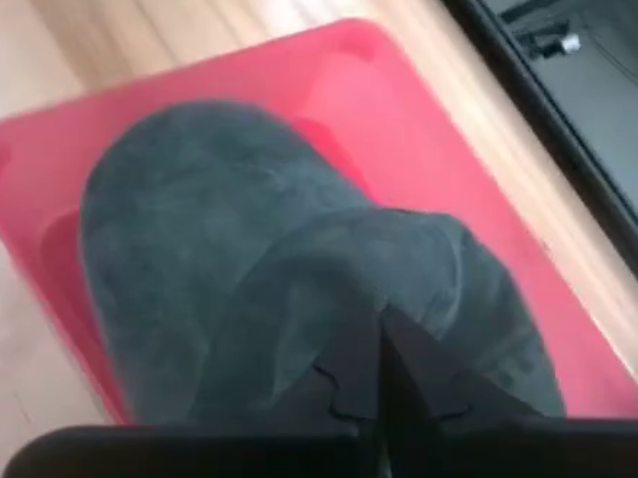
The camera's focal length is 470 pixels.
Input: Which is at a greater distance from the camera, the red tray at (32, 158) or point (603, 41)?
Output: point (603, 41)
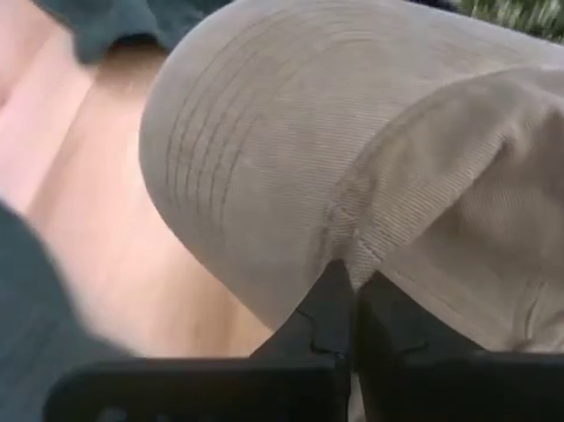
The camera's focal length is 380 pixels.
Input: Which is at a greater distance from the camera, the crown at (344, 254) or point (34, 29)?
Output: point (34, 29)
